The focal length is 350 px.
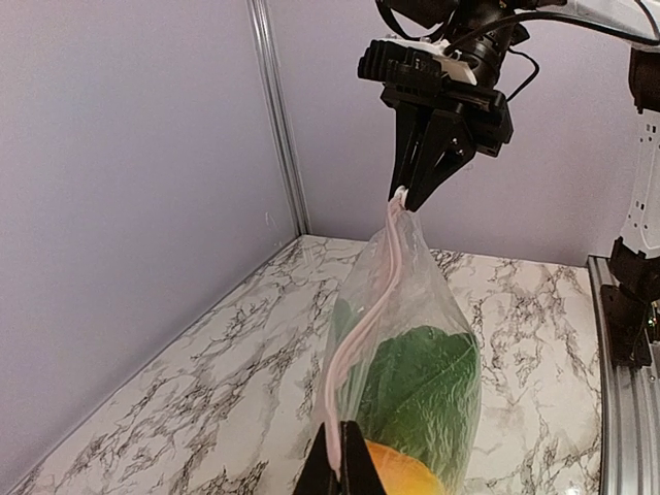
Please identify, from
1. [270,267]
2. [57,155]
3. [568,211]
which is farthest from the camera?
[270,267]

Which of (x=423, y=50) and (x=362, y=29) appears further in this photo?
(x=362, y=29)

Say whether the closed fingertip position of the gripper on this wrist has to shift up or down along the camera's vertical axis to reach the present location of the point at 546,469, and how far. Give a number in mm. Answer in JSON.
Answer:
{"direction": "down", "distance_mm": 186}

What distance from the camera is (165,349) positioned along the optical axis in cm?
59.0

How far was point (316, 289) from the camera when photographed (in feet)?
2.270

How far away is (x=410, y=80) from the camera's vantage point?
0.581ft

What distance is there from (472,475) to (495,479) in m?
0.026

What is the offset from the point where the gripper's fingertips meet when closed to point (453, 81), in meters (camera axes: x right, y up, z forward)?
(0.084, 0.178, 0.130)

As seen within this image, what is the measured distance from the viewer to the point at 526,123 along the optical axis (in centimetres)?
56.7

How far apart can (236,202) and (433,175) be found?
22.87 inches

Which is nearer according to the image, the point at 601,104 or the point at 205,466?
the point at 205,466

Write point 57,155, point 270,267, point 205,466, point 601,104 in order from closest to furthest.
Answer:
point 205,466
point 57,155
point 601,104
point 270,267

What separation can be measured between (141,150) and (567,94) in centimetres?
78.0

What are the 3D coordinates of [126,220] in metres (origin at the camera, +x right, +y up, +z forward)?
(-0.363, 0.059, 0.526)

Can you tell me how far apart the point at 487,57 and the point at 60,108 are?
1.882ft

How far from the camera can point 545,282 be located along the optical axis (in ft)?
1.902

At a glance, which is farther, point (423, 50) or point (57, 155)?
point (57, 155)

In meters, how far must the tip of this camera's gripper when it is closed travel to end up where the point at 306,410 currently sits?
0.379

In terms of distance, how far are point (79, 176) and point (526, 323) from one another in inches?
29.72

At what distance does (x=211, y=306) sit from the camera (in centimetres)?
71.4

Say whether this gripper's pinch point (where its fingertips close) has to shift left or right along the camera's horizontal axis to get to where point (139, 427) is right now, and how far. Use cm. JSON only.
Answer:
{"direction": "left", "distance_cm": 30.0}

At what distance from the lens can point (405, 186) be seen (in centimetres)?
26.2

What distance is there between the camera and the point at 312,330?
58.2 centimetres

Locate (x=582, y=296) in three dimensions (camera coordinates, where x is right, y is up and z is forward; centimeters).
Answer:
(44.5, -7.6, 52.1)

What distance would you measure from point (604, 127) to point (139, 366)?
0.986 meters

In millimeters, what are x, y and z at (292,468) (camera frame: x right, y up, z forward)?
(-52, -255, 359)

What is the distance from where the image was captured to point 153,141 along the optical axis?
55.1 cm
